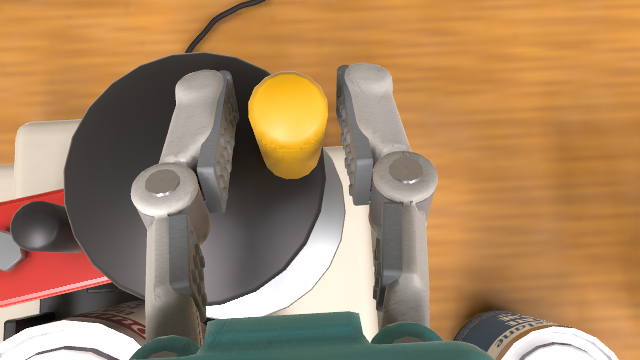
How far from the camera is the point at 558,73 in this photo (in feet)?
1.751

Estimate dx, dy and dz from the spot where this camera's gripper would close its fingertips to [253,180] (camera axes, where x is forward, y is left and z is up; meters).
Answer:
(0.014, 0.010, -0.015)

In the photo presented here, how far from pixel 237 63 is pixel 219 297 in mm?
65

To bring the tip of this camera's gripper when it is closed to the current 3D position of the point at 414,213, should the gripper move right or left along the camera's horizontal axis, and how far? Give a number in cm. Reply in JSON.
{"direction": "right", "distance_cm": 2.6}

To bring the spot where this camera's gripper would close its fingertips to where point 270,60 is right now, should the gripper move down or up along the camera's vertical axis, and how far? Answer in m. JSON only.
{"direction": "up", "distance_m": 0.116}

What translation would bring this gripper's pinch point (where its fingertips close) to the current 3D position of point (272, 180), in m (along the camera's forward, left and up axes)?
(0.014, 0.005, -0.015)

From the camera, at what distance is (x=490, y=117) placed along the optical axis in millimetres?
524

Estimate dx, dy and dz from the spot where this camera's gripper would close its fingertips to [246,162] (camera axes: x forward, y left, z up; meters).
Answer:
(0.014, 0.012, -0.010)

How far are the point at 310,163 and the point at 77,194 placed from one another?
0.064 metres

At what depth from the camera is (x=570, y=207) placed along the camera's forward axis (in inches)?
20.05

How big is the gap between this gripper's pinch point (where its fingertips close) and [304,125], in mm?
25

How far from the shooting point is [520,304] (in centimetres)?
49.2

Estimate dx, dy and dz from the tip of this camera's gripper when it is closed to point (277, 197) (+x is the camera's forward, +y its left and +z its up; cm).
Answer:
(1.3, 0.3, -2.0)

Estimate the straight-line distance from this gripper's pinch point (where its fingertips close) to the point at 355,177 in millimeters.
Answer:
27

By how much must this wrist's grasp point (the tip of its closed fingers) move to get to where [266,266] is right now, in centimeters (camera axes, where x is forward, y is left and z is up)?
(1.0, 0.6, -3.8)

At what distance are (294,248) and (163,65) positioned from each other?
0.208 feet

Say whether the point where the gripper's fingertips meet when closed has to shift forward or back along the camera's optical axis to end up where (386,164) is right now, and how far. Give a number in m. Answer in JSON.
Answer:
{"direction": "back", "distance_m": 0.022}

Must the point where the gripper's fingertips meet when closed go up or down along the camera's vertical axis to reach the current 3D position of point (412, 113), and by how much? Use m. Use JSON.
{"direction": "up", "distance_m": 0.057}

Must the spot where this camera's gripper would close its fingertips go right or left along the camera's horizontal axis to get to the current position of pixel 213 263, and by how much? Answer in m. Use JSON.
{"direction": "left", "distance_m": 0.020}

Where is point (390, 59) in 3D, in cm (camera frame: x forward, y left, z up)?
(53.2, -7.8, 13.2)
